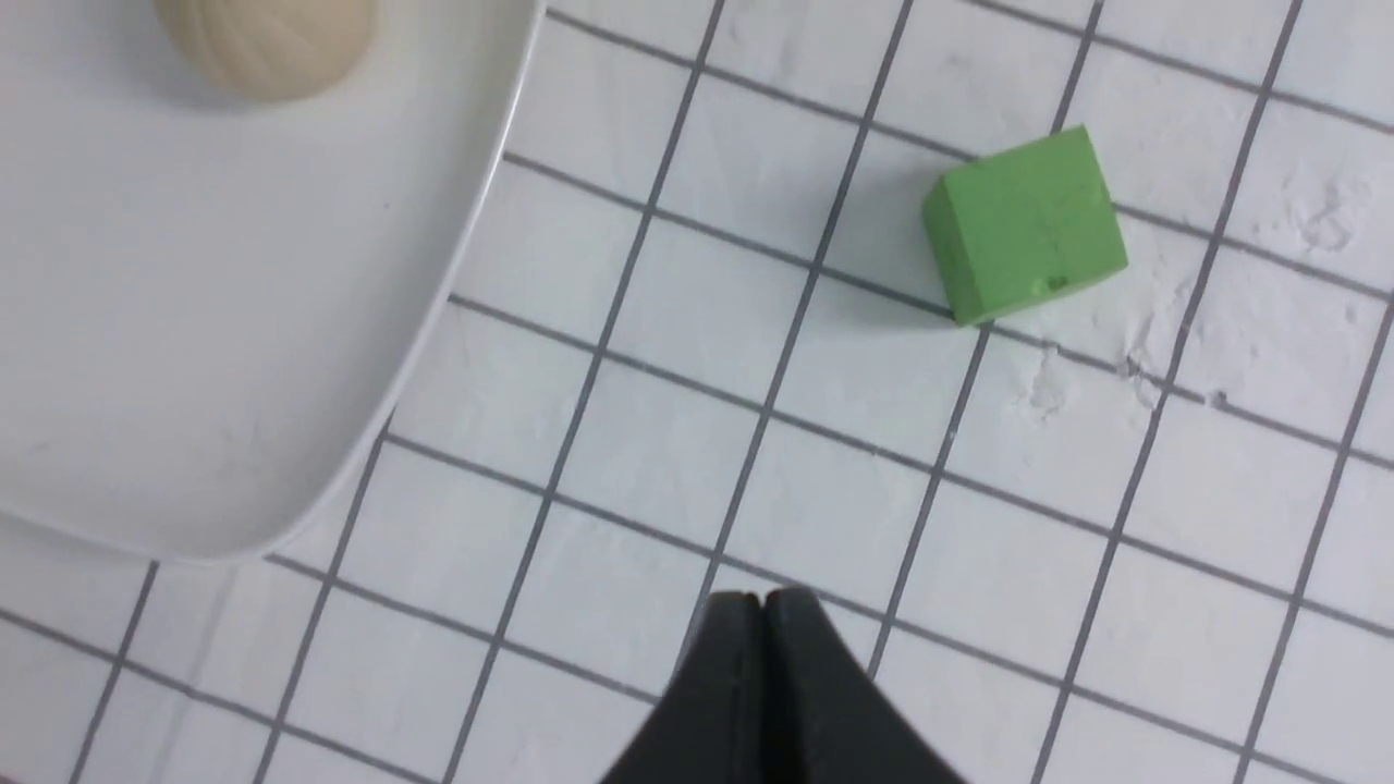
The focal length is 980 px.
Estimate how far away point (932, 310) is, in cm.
25.6
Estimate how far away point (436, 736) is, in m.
0.258
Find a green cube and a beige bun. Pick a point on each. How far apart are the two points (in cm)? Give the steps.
Green cube: at (1023, 223), depth ≈ 22.2 cm
Beige bun: at (271, 43), depth ≈ 24.2 cm
Offset across the image ≈ 18.3 cm
Depth offset = 24.2 - 22.2 = 2.0 cm
Distance = sqrt(offset across the image^2 + depth offset^2) = sqrt(18.3^2 + 2.0^2) = 18.4 cm
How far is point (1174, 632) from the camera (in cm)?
24.7
